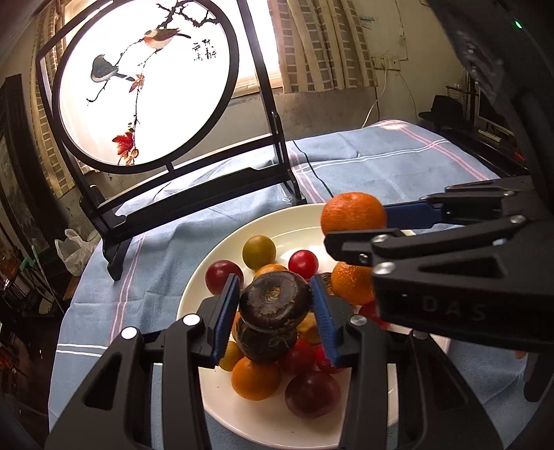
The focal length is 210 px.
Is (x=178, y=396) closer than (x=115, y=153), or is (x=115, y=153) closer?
(x=178, y=396)

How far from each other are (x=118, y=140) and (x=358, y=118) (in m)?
1.048

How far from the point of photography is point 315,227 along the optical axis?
10.04 inches

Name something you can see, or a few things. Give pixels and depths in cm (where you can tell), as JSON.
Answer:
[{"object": "black stand", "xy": [145, 83], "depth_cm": 20.1}, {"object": "white plate", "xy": [199, 281], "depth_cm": 21.6}, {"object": "dark brown round fruit", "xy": [275, 300], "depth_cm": 10.5}, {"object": "blue striped tablecloth", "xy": [381, 166], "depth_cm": 36.2}, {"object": "black cable", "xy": [318, 177]}]

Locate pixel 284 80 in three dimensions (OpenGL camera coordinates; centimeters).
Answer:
(4.1, 57.5, -68.8)

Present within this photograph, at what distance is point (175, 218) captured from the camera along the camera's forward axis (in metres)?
0.330

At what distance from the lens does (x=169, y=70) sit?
204mm

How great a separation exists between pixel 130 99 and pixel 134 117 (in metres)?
0.028

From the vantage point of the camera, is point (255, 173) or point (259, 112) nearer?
point (255, 173)

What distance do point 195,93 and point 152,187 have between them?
15.6 centimetres

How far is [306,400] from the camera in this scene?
0.100m

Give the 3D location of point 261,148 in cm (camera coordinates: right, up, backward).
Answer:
(-3.0, 20.0, -51.2)

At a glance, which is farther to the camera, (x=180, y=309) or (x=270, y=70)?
(x=270, y=70)

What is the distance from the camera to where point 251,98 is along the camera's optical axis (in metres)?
0.828

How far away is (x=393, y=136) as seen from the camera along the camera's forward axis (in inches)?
17.86

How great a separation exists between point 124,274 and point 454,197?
1.381ft

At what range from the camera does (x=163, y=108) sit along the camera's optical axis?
233mm

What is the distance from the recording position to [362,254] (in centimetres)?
9.3
